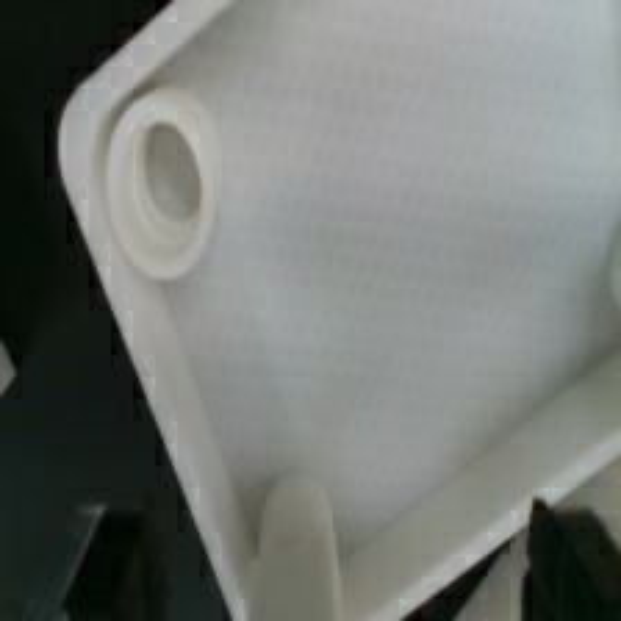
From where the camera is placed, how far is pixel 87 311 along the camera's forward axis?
0.572ft

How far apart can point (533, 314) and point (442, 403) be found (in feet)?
0.144

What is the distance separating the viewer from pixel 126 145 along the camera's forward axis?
143mm

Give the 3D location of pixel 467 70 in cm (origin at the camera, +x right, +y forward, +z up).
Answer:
(5.8, 16.7, 5.0)

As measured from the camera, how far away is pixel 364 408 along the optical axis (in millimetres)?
191

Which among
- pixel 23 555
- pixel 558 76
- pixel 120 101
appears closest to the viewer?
pixel 120 101

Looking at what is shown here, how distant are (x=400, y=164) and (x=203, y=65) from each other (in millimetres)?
77

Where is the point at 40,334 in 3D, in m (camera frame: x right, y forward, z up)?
(-0.109, 0.174, -0.006)

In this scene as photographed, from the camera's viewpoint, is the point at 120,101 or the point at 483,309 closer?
the point at 120,101

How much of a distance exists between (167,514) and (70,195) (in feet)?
0.299

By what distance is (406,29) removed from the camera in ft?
0.531

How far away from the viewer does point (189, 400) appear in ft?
0.561

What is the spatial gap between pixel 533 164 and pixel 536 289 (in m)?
0.030

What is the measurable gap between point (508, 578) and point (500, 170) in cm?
10.7

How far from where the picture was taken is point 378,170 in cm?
17.1

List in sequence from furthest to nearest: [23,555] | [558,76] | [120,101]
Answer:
[23,555] > [558,76] > [120,101]

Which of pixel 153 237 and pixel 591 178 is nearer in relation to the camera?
pixel 153 237

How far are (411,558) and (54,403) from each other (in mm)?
154

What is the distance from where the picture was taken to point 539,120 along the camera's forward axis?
0.172 meters

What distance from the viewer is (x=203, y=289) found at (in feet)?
0.573

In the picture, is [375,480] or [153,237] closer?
[153,237]

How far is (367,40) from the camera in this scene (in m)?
0.162

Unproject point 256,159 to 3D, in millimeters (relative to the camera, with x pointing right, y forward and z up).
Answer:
(-22, 166, 31)
